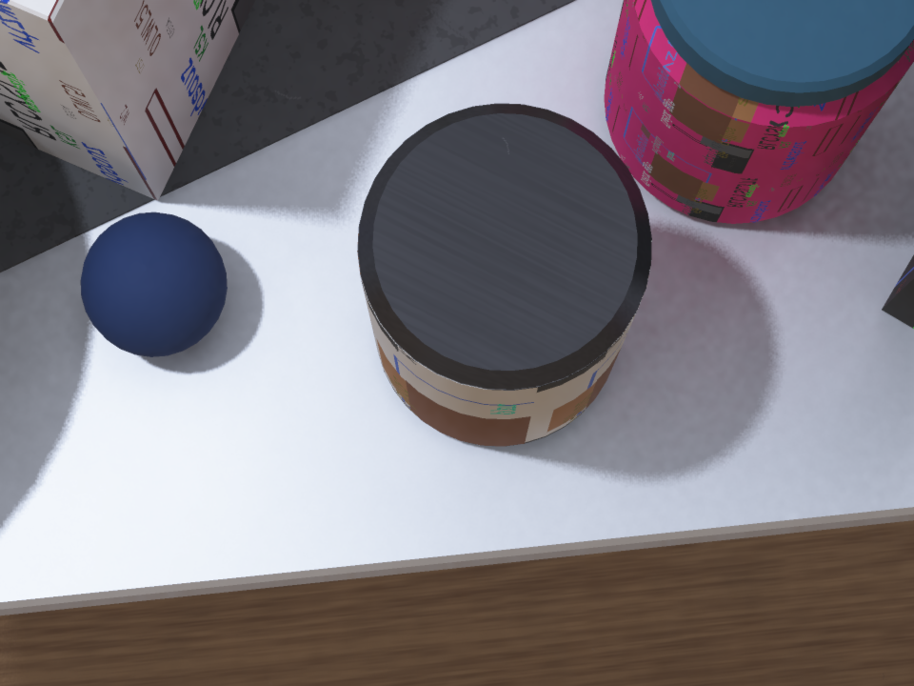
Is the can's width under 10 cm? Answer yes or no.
yes
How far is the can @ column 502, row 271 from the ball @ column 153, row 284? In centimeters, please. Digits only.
11.9
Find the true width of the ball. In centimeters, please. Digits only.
4.2
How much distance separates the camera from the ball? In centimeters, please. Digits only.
54.1
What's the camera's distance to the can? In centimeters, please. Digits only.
47.2
